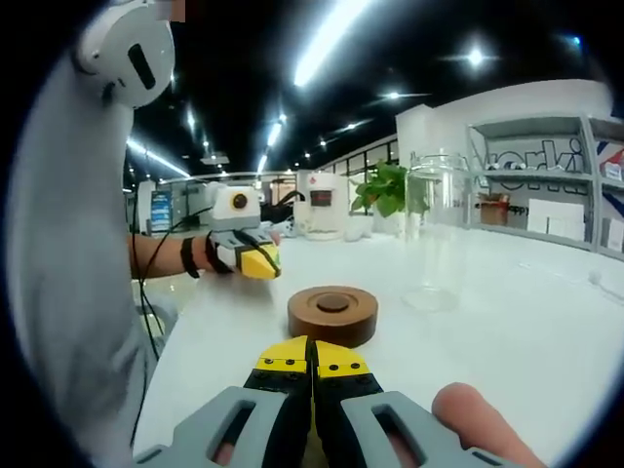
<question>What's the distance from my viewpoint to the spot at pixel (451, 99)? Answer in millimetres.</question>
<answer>Around 2120 millimetres</answer>
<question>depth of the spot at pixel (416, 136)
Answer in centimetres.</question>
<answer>Around 278.7 centimetres</answer>
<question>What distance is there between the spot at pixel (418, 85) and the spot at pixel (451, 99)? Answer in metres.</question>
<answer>Around 0.564 metres</answer>
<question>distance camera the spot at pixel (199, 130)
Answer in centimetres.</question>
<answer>Around 328.8 centimetres</answer>
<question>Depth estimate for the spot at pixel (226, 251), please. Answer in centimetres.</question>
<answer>Around 23.6 centimetres</answer>
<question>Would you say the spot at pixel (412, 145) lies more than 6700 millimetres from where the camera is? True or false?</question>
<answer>False</answer>
